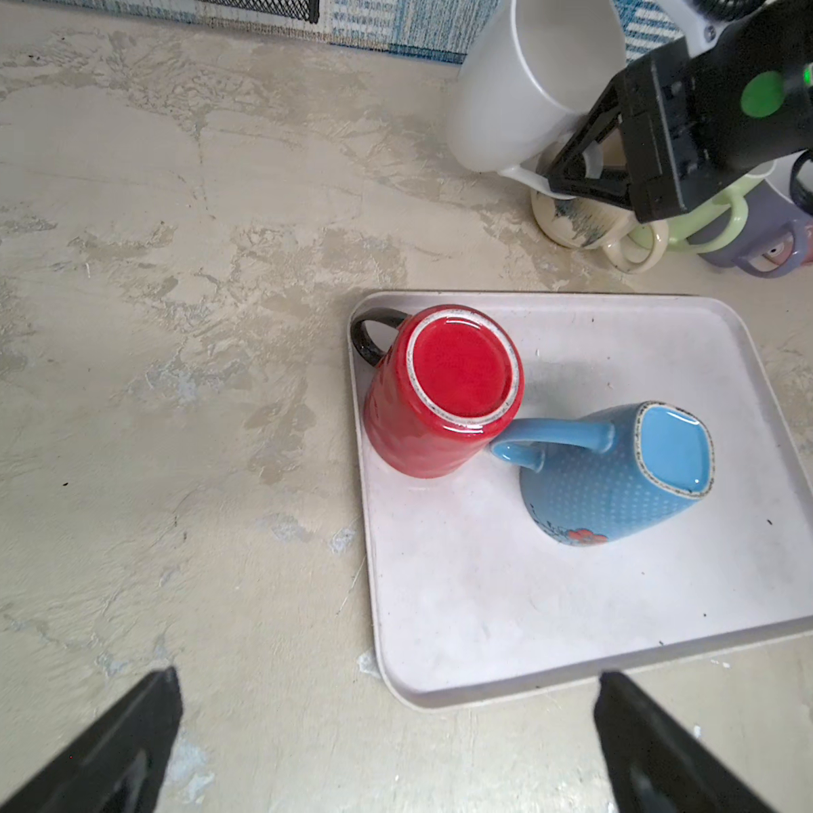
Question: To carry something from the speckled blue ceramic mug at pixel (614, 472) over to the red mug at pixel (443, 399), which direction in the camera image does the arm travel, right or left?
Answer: left

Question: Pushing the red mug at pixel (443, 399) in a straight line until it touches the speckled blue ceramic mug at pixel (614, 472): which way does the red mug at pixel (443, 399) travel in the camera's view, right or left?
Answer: right

